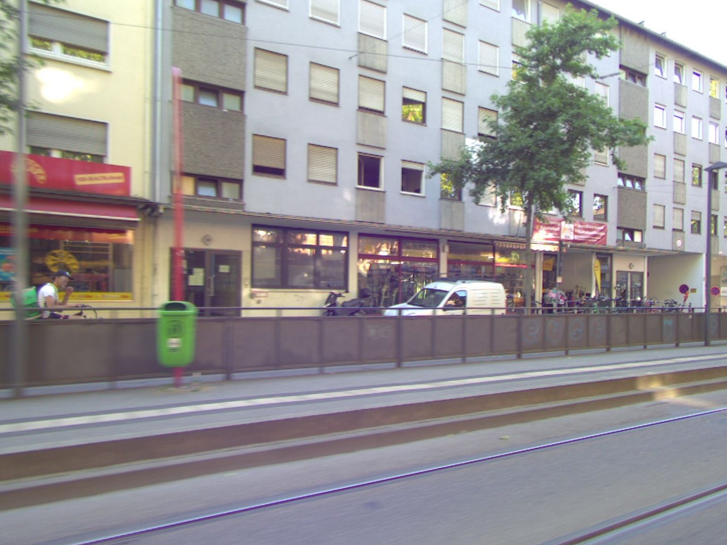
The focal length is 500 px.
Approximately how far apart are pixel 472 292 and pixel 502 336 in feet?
17.5

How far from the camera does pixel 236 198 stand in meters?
16.1

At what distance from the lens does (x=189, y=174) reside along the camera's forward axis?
15487 millimetres

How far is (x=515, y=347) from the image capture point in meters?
9.67

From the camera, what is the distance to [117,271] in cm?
1471

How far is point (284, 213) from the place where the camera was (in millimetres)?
15392

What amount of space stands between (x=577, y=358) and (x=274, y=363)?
5.41 metres

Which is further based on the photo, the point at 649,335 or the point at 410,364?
the point at 649,335

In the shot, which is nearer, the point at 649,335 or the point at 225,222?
the point at 649,335

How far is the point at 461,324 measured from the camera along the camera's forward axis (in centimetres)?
896

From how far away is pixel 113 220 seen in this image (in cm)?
1309

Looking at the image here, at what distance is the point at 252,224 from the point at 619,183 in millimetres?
19898

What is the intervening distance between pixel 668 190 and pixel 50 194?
102 ft

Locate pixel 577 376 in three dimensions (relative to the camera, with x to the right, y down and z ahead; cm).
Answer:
(296, 138, 695)

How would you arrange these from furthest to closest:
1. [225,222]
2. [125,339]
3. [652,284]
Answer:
[652,284] → [225,222] → [125,339]

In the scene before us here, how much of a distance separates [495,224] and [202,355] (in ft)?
58.8

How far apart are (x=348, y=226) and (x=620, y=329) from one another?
958 cm

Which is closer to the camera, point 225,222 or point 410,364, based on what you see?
point 410,364

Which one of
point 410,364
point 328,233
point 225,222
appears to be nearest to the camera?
point 410,364

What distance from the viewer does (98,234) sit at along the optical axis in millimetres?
14066

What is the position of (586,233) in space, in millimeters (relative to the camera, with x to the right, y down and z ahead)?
(10340, -1729, 23501)

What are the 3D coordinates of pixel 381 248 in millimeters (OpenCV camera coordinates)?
(659, -862, 19163)

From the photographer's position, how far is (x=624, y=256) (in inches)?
1081
